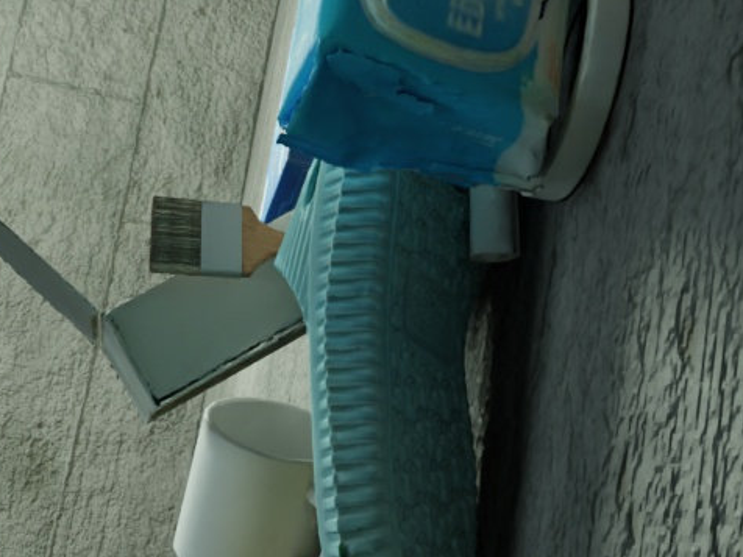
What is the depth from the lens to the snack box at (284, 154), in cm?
127.0
